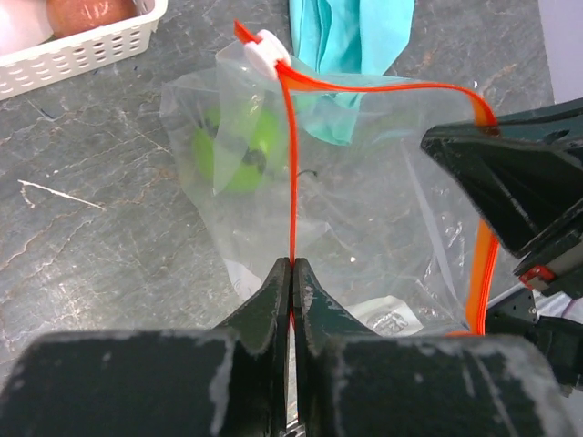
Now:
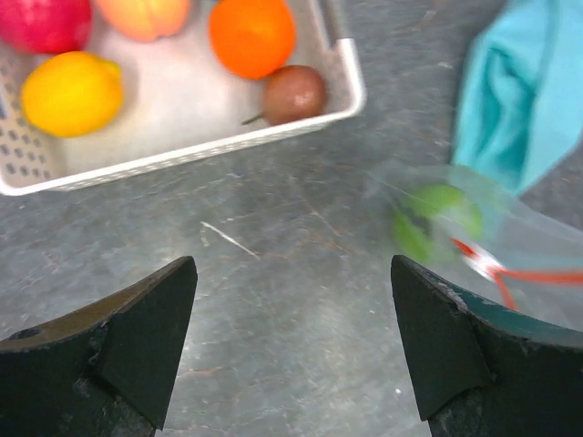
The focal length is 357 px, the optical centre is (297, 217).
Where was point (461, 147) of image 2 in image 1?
[301, 54]
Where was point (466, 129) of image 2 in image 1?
[303, 36]
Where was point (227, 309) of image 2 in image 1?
[80, 273]
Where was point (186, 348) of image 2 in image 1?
[38, 328]
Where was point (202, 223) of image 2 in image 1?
[21, 182]
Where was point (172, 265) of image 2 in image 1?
on the gripper
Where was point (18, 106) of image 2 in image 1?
out of view
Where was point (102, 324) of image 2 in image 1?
on the gripper
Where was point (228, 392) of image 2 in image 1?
hidden
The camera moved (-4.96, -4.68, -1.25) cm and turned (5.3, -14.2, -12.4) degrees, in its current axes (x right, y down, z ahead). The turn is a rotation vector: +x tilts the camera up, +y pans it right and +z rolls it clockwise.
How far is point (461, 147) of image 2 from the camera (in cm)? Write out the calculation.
In image 1: (301, 54)
Lens distortion: small
Corrected for the turn = (301, 54) rotated by (-5.3, 14.2, 12.4) degrees = (421, 100)
Parallax in y = 100 - 147 = -47 px
Pixels from centre = 100 - 217 = -117 px
Depth = (focal length * move down - pixels from centre * move ahead) / parallax = (357 * (-4.68) - (-117) * (-1.25)) / (-47) = (-1670.76 - 146.25) / (-47) = -1817.01 / (-47) = 38.7 cm
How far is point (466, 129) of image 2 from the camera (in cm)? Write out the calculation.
In image 1: (303, 36)
Lens distortion: small
Corrected for the turn = (303, 36) rotated by (-5.3, 14.2, 12.4) degrees = (427, 83)
Parallax in y = 83 - 129 = -46 px
Pixels from centre = 83 - 217 = -134 px
Depth = (focal length * move down - pixels from centre * move ahead) / parallax = (357 * (-4.68) - (-134) * (-1.25)) / (-46) = (-1670.76 - 167.5) / (-46) = -1838.26 / (-46) = 40.0 cm
